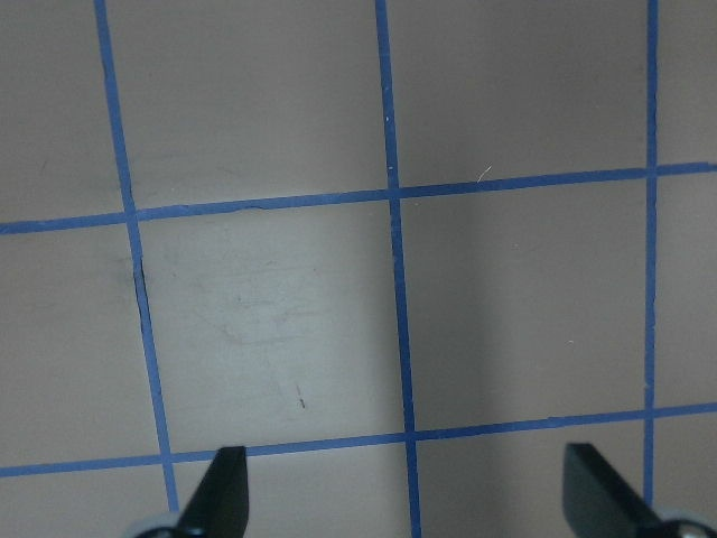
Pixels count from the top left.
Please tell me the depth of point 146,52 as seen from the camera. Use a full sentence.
From the look of it, point 146,52 is 0.450 m from the camera.
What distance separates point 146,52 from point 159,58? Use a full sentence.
The segment joining point 146,52 and point 159,58 has a length of 0.013 m.
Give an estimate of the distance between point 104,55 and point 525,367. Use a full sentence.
Going straight from point 104,55 to point 525,367 covers 0.479 m.
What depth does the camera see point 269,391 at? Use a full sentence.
The distance between the lens and point 269,391 is 0.502 m.
